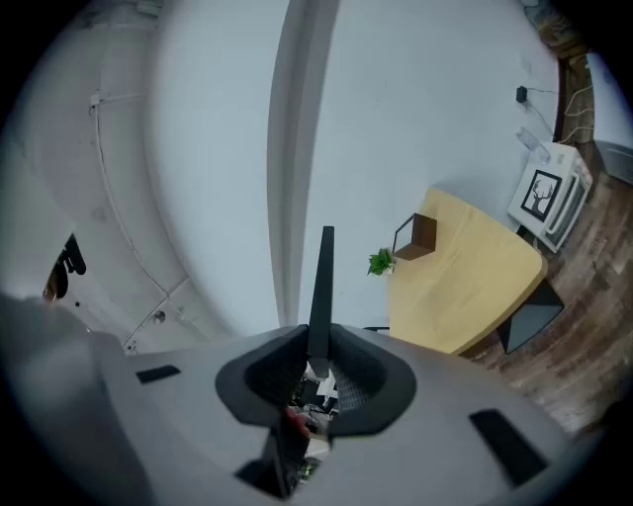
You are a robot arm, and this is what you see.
Compare the depth of the spot at (426, 241) and the spot at (422, 256). Which is farther? Use a full sentence.
=> In this photo, of the spot at (426, 241) and the spot at (422, 256), the more distant one is the spot at (422, 256).
In this picture, how far from the camera is the spot at (359, 176)? Use a full sentence.
=> The camera sees the spot at (359, 176) at a depth of 26.5 in.
Could you tell me how far apart the spot at (267, 323) and the spot at (438, 279) really are? Use a full sentence.
=> The vector from the spot at (267, 323) to the spot at (438, 279) has a length of 71.9 in.
camera to the spot at (438, 279) distance pls
Use a full sentence.
=> The distance from the camera to the spot at (438, 279) is 15.9 in.
For this image, determine the depth of the spot at (207, 254). Use a full sentence.
=> The spot at (207, 254) lies at roughly 50.2 in from the camera.
Please report the distance between the lens and the spot at (267, 323). Use a full sentence.
=> From the lens, the spot at (267, 323) is about 66.4 in away.
